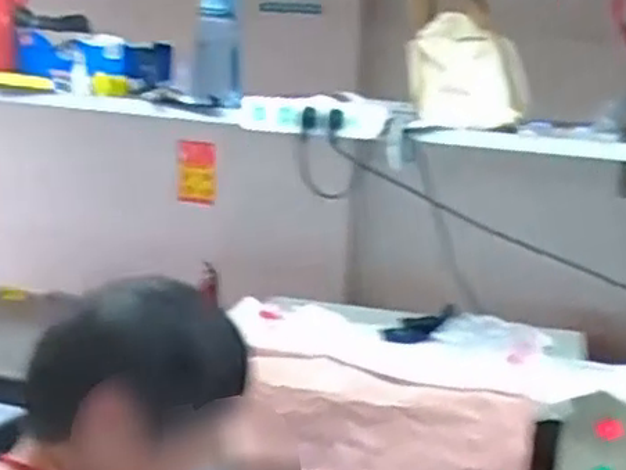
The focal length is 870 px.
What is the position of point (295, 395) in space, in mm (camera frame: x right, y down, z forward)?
(-27, 255, 1379)

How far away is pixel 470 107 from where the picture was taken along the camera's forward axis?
1400mm

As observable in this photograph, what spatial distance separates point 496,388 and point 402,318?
0.774 feet

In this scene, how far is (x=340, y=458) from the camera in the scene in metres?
1.366

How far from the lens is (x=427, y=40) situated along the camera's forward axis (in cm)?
140.9

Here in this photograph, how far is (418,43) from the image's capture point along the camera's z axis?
4.693 feet

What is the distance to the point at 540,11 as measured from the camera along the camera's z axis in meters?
1.662

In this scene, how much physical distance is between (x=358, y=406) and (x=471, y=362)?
8.09 inches

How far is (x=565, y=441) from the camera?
130.4 cm

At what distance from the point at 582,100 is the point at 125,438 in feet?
3.616

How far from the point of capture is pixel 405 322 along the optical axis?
150.1 cm

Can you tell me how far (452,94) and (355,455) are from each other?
0.593 m

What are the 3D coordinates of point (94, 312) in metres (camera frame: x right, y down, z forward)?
(-0.203, 0.073, 0.832)

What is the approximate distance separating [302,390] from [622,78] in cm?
76.8

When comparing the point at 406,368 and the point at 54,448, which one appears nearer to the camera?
the point at 54,448

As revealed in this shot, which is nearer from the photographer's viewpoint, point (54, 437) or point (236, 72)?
point (54, 437)

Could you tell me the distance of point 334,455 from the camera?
4.494 feet

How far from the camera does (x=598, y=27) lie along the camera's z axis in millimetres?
1523

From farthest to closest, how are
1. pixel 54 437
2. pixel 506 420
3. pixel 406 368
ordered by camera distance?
pixel 406 368 > pixel 506 420 > pixel 54 437

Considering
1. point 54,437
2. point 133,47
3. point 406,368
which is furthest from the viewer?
point 133,47

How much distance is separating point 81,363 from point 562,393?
0.772 meters

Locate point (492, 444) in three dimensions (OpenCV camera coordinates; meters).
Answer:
(0.272, 0.317, 1.294)
